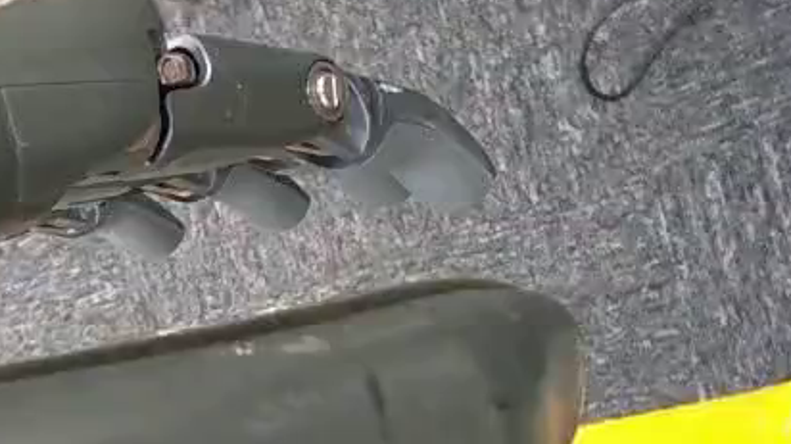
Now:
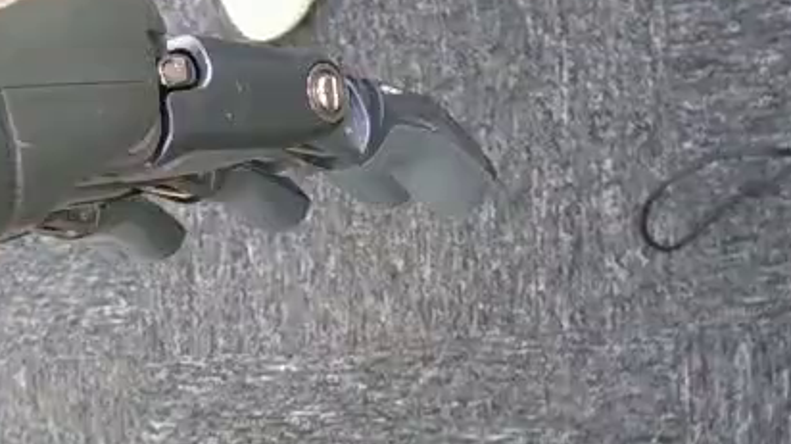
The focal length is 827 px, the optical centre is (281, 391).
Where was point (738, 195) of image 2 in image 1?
[673, 26]
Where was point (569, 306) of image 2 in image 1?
[533, 179]
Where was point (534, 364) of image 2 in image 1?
[512, 244]
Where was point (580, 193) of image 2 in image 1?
[520, 65]
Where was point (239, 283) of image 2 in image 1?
[213, 238]
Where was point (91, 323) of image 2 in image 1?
[83, 314]
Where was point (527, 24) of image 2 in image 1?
out of view
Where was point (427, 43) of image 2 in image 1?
out of view
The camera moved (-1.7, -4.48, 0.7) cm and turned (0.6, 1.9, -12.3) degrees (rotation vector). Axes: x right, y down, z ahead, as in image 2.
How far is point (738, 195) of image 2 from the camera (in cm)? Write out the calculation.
In image 1: (673, 26)
Lens distortion: small
With the camera's turn undone = (673, 26) rotated by (-0.6, -1.9, 12.3) degrees = (705, 129)
Parallax in y = 129 - 195 = -66 px
Pixels from centre = 129 - 391 = -262 px
Depth = (focal length * move down - pixels from centre * move ahead) / parallax = (827 * (-4.48) - (-262) * 0.7) / (-66) = (-3704.96 - (-183.4)) / (-66) = -3521.56 / (-66) = 53.4 cm
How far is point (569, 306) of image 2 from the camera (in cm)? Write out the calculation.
In image 1: (533, 179)
Lens distortion: small
With the camera's turn undone = (533, 179) rotated by (-0.6, -1.9, 12.3) degrees = (541, 245)
Parallax in y = 245 - 306 = -61 px
Pixels from centre = 245 - 391 = -146 px
Depth = (focal length * move down - pixels from centre * move ahead) / parallax = (827 * (-4.48) - (-146) * 0.7) / (-61) = (-3704.96 - (-102.2)) / (-61) = -3602.76 / (-61) = 59.1 cm
